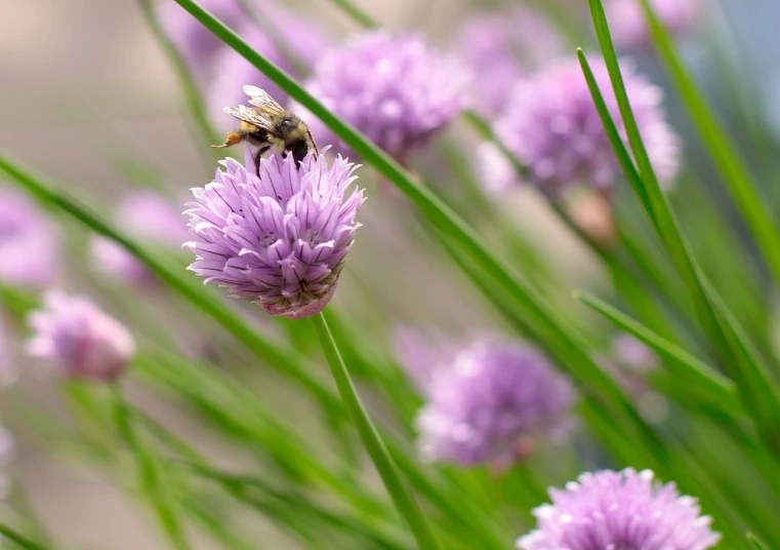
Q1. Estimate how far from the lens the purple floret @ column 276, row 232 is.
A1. About 6.2 inches

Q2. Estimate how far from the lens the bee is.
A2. About 6.6 inches

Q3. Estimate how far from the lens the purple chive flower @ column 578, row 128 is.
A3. About 9.4 inches

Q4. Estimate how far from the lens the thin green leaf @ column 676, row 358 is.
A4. About 7.0 inches

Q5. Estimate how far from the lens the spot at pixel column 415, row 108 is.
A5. About 8.5 inches

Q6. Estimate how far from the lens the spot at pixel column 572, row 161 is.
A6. About 9.1 inches

